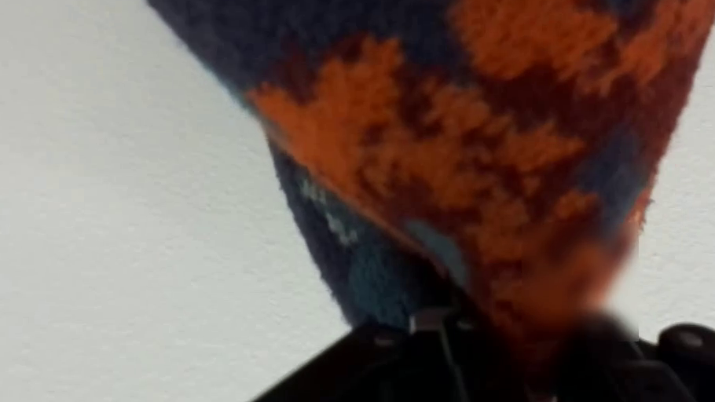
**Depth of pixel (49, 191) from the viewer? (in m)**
I'd say 0.539 m.

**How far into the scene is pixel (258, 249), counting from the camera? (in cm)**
Roughly 51.6 cm.

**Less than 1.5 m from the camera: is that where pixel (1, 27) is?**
Yes

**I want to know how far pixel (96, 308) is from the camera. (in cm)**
It's about 50.6 cm away.

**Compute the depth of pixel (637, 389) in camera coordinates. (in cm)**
Maybe 9.3 cm.

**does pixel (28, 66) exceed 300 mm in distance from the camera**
Yes

